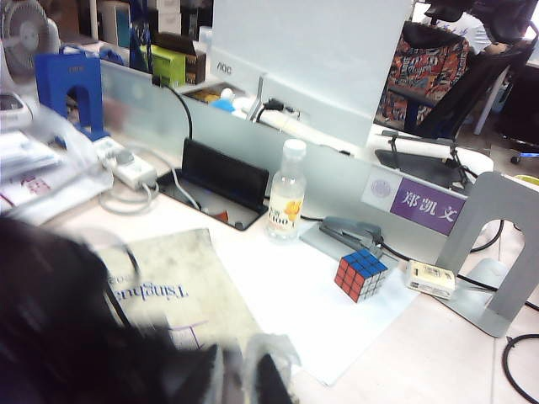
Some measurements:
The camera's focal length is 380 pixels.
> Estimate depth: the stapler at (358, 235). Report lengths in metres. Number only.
0.767
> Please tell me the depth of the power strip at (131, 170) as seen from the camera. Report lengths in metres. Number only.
0.829
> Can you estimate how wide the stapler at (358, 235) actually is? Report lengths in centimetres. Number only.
5.1
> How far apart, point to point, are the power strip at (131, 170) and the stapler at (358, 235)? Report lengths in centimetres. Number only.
49.8
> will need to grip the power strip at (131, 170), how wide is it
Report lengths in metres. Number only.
0.065
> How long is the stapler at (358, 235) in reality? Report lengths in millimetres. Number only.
127
